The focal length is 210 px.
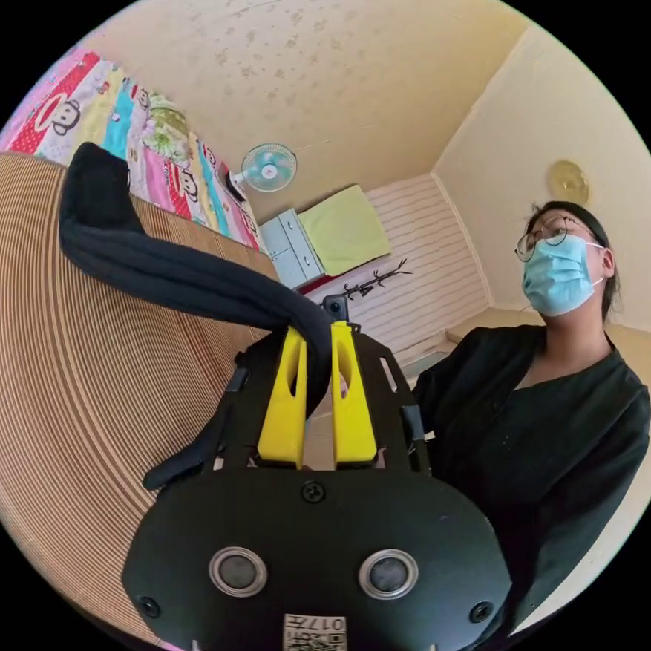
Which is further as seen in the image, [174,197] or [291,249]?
[291,249]

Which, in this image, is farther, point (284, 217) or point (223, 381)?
point (284, 217)

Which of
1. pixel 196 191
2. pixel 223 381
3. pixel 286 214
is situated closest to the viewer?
pixel 223 381

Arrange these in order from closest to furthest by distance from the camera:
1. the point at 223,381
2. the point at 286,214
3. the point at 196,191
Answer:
the point at 223,381 < the point at 196,191 < the point at 286,214

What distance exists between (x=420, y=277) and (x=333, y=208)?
175.5 cm

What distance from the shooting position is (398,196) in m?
2.916

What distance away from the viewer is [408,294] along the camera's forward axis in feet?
10.695

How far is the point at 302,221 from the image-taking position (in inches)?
107.67

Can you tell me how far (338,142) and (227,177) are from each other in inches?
45.90

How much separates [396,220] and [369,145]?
4.702 ft

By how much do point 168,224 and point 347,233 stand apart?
2551 mm

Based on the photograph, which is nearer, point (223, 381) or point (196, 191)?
point (223, 381)

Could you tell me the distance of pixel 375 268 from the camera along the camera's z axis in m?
3.178

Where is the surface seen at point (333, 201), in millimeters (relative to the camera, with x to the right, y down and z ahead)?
(116, -1729, 2621)

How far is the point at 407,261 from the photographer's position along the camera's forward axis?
3136mm

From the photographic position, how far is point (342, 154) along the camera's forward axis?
181.3cm

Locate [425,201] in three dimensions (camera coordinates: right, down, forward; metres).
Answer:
(1.680, -2.086, 2.914)

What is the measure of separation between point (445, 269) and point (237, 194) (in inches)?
127.72

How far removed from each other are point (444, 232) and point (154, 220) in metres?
3.805

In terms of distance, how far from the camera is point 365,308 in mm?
3374

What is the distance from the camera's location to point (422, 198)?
2.904 meters

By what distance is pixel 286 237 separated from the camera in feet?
8.918

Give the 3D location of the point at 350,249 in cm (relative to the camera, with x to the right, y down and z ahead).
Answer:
(35.7, -107.9, 282.2)
